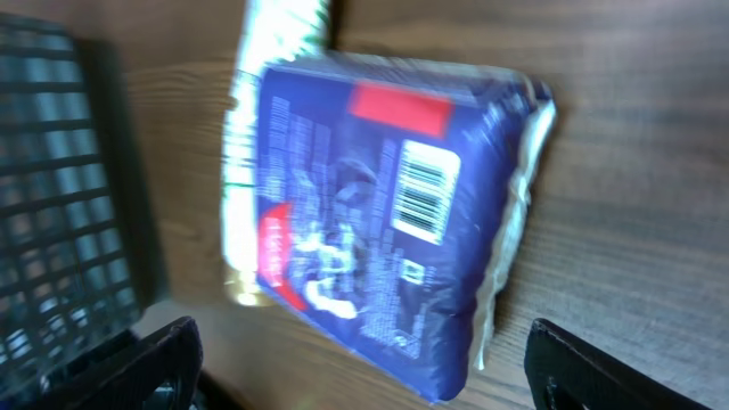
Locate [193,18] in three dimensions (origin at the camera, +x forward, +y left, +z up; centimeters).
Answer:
(29.0, 13.3, 14.6)

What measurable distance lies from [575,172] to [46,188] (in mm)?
447

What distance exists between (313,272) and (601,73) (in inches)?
5.44

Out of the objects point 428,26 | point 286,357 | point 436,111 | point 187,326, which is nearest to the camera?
point 187,326

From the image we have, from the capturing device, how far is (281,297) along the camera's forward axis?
19.2 cm

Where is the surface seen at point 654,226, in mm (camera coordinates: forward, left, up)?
(132, -106, -8)

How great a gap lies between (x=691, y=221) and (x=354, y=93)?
124mm

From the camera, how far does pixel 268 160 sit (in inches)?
6.78

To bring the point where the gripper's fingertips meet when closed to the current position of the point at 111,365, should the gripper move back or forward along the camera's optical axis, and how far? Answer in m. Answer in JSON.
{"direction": "back", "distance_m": 0.027}

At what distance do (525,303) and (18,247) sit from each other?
43.3 cm

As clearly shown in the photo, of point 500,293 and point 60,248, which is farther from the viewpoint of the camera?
point 60,248

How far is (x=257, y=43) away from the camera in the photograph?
20.3 cm

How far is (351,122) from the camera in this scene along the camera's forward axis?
0.135 m

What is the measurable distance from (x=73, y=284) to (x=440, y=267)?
417 mm

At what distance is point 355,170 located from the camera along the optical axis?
0.454 feet

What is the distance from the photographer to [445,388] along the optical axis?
0.477ft

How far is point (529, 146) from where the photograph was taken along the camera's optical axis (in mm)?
119

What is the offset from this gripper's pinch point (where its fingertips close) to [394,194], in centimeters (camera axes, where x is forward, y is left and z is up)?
(3.6, -1.2, 3.8)

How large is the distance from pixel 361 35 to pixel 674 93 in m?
0.136

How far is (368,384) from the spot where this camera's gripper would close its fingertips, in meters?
0.183

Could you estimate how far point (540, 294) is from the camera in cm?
16.4

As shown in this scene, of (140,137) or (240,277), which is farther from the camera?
(140,137)

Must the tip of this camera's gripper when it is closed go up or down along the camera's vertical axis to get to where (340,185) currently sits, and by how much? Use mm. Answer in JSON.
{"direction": "up", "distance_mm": 42}

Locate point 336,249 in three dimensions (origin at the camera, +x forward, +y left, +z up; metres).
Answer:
(0.155, 0.010, -0.019)

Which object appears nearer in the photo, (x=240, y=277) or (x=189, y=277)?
(x=240, y=277)

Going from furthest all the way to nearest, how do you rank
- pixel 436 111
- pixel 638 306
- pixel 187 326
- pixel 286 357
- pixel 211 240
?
pixel 211 240
pixel 286 357
pixel 638 306
pixel 436 111
pixel 187 326

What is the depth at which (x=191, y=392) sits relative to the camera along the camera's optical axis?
9.1 centimetres
